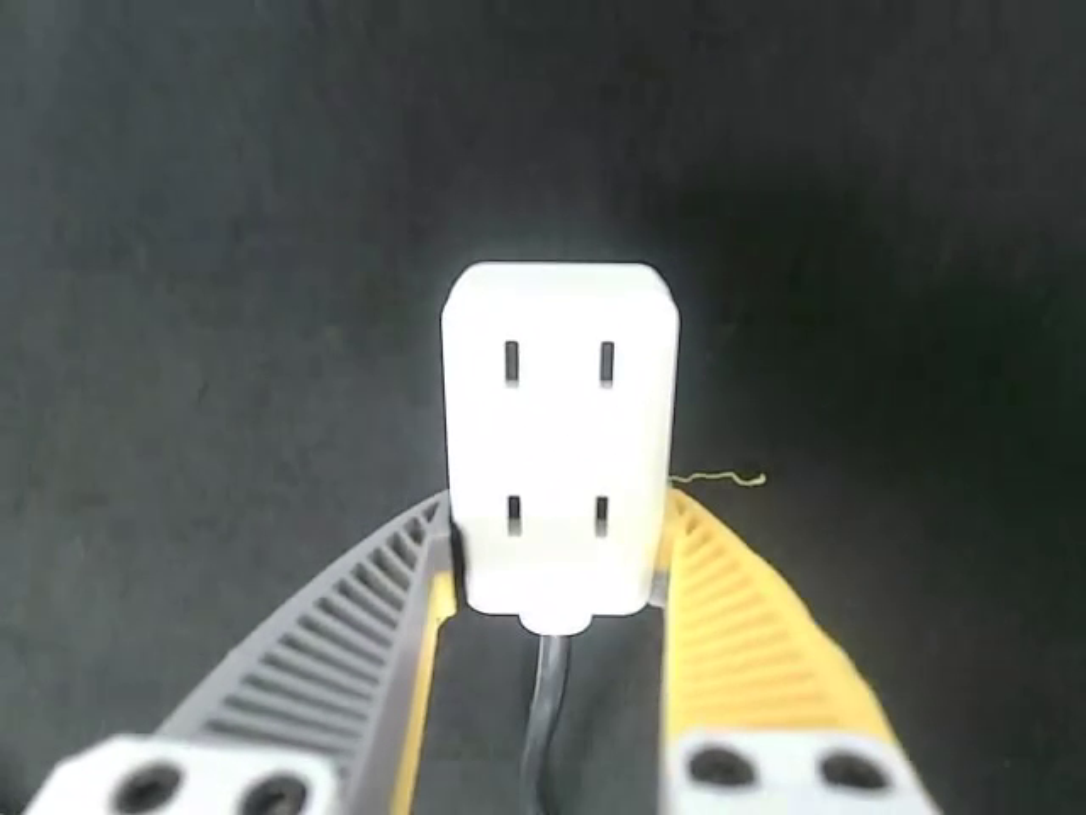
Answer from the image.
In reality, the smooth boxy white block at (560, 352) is 3 centimetres wide.
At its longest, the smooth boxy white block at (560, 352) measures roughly 6 centimetres.
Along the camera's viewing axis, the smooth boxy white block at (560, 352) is 11 centimetres out.
